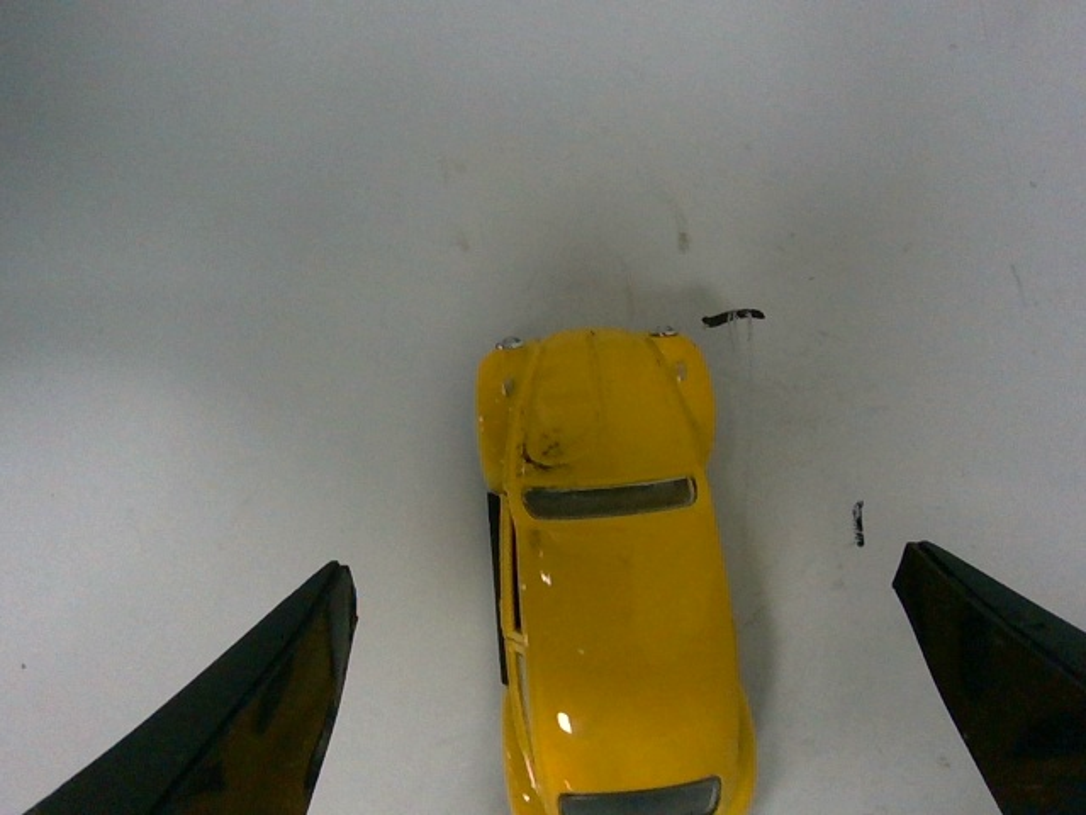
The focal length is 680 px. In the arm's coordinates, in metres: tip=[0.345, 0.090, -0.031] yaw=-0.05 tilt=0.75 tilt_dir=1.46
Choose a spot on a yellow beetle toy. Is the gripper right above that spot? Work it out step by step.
Yellow beetle toy: at (610, 561)
Going straight down, the gripper lands at: (588, 567)
Error right in the image ≈ 0.004 m
Error up in the image ≈ 0.001 m
Image right, in the arm's axes = (cos(yaw), sin(yaw)) = (cos(-0.05), sin(-0.05)) = (0.999, -0.050)
Image up, in the arm's axes = (-sin(yaw), cos(yaw)) = (0.050, 0.999)
Move = error right × image right + error up × image up = 0.004 × (0.999, -0.050) + 0.001 × (0.050, 0.999) = (0.004, 0.001) m
Target = tip + move = (0.345, 0.090) + (0.004, 0.001) = (0.349, 0.091) m
Distance to move = √(0.004² + 0.001²) = 0.004 m
Lined up (within 0.02 m)? 0.004 < 0.02, so yes
